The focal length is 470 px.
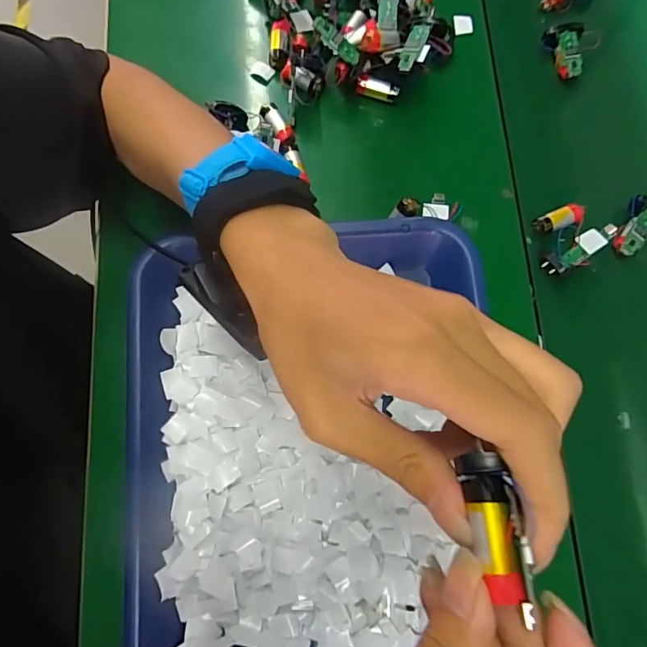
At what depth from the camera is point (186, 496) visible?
12.54 inches

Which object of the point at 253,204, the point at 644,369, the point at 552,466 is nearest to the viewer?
the point at 552,466

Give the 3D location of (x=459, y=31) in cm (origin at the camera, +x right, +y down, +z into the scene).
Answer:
(12.7, -27.1, 43.7)

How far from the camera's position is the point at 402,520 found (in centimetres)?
32.2

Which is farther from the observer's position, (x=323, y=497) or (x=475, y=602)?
(x=323, y=497)

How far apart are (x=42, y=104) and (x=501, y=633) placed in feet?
1.095

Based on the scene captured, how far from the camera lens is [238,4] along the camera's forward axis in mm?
431

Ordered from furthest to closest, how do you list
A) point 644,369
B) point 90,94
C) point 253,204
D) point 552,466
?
point 644,369 → point 90,94 → point 253,204 → point 552,466

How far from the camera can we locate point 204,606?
30.9 cm

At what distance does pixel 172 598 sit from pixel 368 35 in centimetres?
43.6

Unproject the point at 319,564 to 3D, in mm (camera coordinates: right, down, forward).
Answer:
(-2, 160, 313)

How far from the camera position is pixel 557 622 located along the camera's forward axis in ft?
0.441

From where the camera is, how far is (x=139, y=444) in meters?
0.319

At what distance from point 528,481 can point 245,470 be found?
22.6 cm

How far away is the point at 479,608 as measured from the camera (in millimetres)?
139

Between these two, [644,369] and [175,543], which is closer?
[175,543]

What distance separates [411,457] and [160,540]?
0.724ft

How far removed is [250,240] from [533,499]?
0.483ft

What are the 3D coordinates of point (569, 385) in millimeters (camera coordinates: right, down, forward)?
(84, 21, 161)

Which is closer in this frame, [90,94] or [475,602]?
[475,602]

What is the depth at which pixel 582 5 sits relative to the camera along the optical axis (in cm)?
43.9

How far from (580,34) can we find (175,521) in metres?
0.517

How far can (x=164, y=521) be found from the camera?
0.312m
